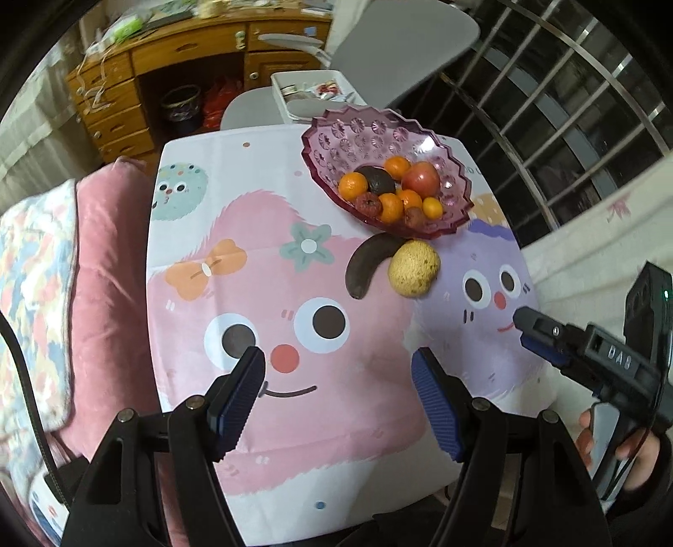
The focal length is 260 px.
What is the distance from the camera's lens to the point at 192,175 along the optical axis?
33.8cm

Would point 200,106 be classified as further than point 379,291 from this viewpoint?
Yes

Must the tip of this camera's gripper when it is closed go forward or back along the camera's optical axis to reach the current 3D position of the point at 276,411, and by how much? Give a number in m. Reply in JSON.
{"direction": "forward", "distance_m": 0.138}

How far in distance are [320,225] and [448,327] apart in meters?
0.234

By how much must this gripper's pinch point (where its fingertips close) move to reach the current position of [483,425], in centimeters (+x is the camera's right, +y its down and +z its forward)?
(4.8, 1.0, -6.6)

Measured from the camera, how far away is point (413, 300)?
35.0cm

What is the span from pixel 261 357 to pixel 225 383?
2.7 cm

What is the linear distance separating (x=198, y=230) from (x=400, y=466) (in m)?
0.416

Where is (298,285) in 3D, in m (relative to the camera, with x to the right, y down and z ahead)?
(-0.046, 0.000, 0.321)

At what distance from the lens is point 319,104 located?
0.415m

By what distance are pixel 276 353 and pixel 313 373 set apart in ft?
0.160

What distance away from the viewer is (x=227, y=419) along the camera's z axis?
0.073m

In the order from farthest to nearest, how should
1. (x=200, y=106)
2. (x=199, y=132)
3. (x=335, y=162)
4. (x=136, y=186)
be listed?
(x=199, y=132), (x=200, y=106), (x=136, y=186), (x=335, y=162)

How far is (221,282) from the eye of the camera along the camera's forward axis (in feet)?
0.987

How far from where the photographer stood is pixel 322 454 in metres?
0.262

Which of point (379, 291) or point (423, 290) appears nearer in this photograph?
point (423, 290)

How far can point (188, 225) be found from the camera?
313mm

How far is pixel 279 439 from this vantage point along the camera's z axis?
0.846ft

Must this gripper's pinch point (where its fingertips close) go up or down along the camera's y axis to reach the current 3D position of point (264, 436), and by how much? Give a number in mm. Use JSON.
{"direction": "down", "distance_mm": 139}

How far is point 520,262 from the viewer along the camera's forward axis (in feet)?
1.424

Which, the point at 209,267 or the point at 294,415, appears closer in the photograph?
the point at 294,415

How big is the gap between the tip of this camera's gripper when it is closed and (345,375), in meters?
0.184

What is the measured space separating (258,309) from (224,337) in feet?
0.174

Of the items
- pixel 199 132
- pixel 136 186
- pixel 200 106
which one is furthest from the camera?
pixel 199 132

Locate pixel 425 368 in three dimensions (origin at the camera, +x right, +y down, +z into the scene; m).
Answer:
(0.038, 0.035, 0.101)

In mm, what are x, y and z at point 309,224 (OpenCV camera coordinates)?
(-35, -85, 352)

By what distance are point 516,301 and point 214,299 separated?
49.6 centimetres
